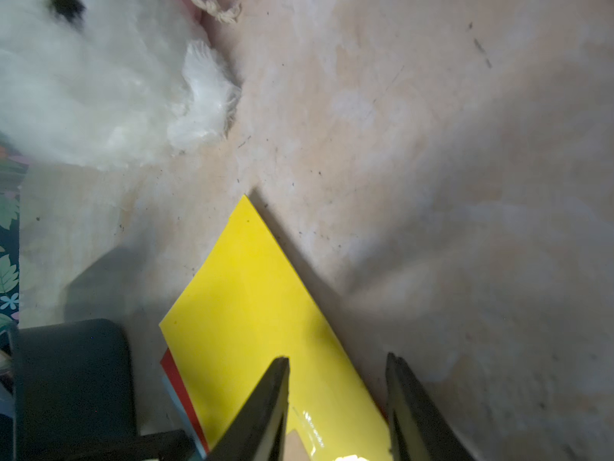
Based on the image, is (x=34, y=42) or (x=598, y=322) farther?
(x=34, y=42)

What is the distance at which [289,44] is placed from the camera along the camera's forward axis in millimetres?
139

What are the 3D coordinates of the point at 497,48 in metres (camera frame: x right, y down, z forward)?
(0.064, -0.057, 0.080)

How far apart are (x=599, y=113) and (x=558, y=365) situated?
6.8 centimetres

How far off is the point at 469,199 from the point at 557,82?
0.040 meters

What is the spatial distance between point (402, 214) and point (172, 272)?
0.180 metres

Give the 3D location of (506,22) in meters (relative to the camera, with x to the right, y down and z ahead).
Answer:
(0.066, -0.064, 0.078)

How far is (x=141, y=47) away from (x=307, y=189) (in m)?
0.109

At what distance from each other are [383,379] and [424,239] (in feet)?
0.179

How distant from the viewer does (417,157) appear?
0.095m

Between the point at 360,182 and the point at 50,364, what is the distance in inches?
9.63

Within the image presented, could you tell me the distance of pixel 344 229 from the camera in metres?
0.114

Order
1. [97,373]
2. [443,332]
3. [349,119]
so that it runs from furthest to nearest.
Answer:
[97,373] > [349,119] > [443,332]

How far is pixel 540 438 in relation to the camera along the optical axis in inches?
2.80

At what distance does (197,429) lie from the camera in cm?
17.0

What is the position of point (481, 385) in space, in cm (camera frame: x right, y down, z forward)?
(5.7, 4.7, 8.1)

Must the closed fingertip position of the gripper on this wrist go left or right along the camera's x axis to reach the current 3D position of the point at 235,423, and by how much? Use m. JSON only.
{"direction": "left", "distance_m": 0.028}

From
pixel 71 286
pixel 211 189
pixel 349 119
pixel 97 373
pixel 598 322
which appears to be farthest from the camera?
pixel 71 286

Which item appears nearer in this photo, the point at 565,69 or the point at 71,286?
the point at 565,69

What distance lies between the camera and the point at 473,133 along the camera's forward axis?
0.084 meters

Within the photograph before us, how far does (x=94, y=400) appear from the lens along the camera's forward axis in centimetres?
21.0

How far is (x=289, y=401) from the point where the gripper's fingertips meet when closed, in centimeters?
4.4

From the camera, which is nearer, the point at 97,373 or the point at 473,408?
the point at 473,408

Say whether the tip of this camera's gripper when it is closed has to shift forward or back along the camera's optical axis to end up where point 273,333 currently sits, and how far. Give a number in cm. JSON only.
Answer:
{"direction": "forward", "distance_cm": 3.8}

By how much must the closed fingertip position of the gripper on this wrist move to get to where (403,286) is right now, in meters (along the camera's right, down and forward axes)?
(0.028, -0.029, 0.002)

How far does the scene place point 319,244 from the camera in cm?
12.2

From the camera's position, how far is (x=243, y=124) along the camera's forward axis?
0.161m
